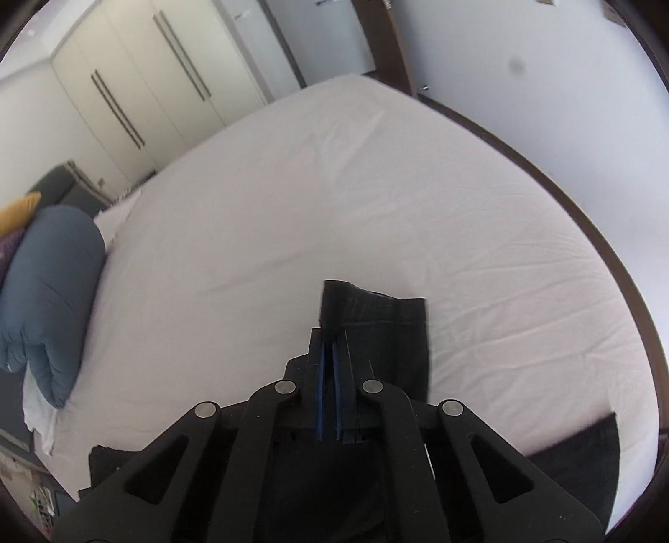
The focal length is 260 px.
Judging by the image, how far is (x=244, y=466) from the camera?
0.047 metres

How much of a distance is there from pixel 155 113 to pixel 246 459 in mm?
2870

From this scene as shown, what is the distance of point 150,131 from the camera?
1898 mm

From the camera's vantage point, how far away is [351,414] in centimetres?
7.1

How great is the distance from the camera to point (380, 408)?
7.0 cm

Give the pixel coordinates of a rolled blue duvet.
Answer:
[45,292]

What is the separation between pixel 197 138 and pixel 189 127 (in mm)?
155

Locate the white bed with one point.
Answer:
(334,200)

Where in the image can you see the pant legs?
(376, 317)

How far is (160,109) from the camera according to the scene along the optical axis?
1.760 metres

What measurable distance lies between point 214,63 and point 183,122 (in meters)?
0.667

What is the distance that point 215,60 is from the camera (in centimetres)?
157.8

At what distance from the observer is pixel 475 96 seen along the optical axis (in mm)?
1310

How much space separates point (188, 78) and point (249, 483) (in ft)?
8.861

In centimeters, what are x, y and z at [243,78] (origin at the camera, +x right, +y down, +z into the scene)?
(-77.3, -174.1, 180.3)

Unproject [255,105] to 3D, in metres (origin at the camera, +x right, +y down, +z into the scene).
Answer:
(-0.696, -1.554, 2.033)

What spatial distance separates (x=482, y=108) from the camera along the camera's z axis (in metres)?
1.328
